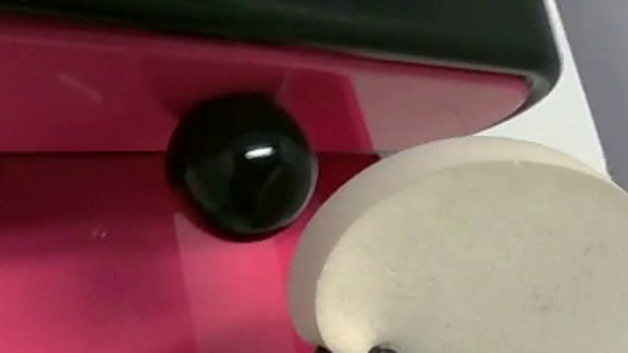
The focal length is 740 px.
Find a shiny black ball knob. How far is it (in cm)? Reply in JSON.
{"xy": [240, 159], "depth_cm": 14.3}
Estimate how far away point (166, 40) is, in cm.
11.9
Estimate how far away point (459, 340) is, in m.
0.148
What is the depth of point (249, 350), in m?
0.239
